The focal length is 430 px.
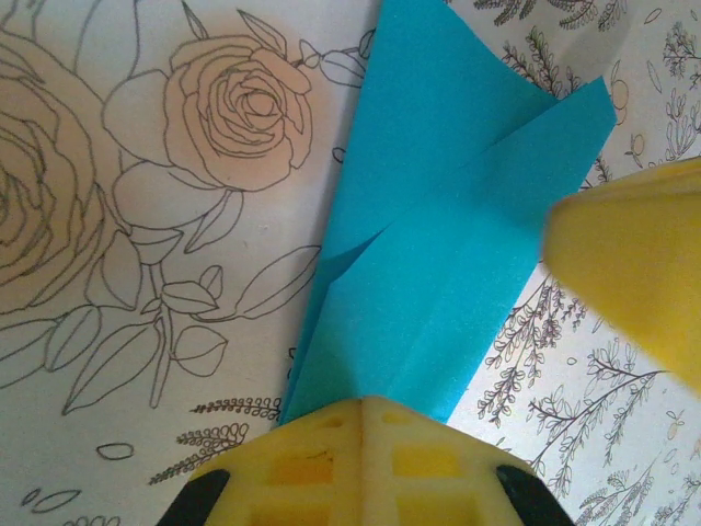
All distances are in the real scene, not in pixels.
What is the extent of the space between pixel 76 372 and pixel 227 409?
26 millimetres

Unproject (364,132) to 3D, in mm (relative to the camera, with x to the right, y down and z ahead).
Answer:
(2, -26, 85)

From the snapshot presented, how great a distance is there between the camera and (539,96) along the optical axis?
110 millimetres

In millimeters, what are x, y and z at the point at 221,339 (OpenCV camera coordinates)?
(-24, 14, 77)

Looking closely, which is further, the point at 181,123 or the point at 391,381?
the point at 391,381

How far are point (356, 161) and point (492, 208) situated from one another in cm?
4.0

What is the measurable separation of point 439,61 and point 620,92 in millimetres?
78

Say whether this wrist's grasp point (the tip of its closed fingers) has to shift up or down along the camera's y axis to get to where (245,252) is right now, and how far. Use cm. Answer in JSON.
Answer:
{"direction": "up", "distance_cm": 3.6}

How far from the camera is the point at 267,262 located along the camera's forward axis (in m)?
0.080

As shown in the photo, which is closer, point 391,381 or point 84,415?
point 84,415

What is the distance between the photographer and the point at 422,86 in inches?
3.54

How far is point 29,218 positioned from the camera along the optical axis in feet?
0.197

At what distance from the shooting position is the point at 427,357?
0.102 meters

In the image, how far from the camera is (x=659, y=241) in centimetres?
6.7

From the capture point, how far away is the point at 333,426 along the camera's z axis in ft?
0.255

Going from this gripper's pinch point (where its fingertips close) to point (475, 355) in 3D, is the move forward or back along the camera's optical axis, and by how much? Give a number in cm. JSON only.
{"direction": "forward", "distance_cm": 1.8}

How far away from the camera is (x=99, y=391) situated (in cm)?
6.8

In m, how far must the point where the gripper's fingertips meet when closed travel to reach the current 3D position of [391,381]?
0.011

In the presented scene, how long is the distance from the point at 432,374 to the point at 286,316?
0.042 m

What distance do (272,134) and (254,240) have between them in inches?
0.76

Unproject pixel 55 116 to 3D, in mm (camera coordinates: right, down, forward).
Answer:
(-43, -21, 60)

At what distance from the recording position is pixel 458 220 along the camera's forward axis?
10.1 cm

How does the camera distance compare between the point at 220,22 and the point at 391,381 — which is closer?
the point at 220,22

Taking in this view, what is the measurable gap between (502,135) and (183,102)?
7.4 centimetres

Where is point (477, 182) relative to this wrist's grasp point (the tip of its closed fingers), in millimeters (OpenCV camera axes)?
(28, -54, 8)
